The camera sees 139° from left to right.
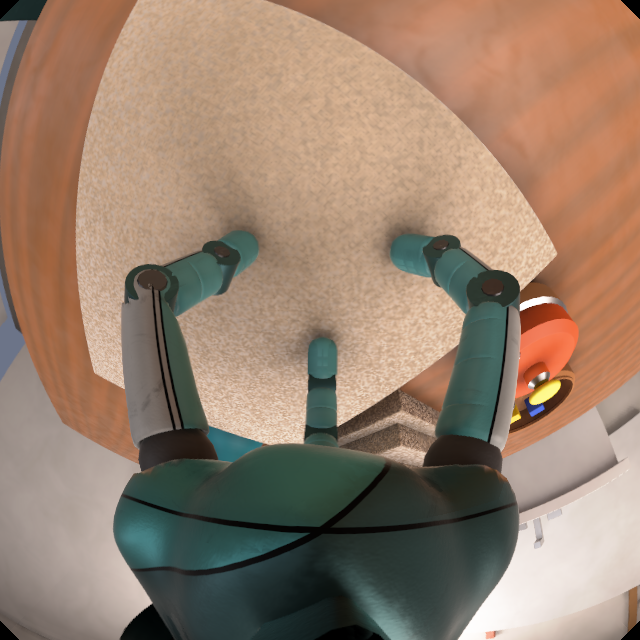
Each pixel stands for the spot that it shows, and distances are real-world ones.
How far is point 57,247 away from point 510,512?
1.121 ft

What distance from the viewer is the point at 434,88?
0.098 metres

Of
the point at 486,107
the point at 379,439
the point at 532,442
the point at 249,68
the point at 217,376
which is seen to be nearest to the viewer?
the point at 249,68

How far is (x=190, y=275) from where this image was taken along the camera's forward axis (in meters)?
0.082

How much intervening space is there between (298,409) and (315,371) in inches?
4.04

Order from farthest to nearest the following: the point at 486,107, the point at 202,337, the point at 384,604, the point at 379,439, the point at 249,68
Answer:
the point at 379,439 → the point at 202,337 → the point at 486,107 → the point at 249,68 → the point at 384,604

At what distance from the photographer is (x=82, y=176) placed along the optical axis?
93mm

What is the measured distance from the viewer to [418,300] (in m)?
0.152

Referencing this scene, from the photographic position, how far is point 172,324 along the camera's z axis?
6.6 centimetres

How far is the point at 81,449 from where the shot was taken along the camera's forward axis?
53.86 inches

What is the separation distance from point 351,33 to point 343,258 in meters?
0.132

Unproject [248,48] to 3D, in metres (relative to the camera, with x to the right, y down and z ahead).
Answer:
(-0.029, -0.111, 0.064)

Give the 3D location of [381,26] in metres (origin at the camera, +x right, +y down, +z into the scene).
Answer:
(0.033, -0.157, 0.075)

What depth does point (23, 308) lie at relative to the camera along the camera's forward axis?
0.715 feet

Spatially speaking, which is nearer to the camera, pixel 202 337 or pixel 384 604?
pixel 384 604

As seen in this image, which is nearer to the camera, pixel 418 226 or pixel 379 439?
pixel 418 226

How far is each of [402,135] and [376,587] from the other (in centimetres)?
13.3

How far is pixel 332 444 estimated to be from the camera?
12.5cm

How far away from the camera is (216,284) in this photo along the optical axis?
0.095m

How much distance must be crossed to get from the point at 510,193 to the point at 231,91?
0.142 meters

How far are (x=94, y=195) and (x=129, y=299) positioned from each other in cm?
10.8

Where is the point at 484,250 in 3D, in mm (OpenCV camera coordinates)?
(93, -39, 126)

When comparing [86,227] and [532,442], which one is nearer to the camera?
[86,227]
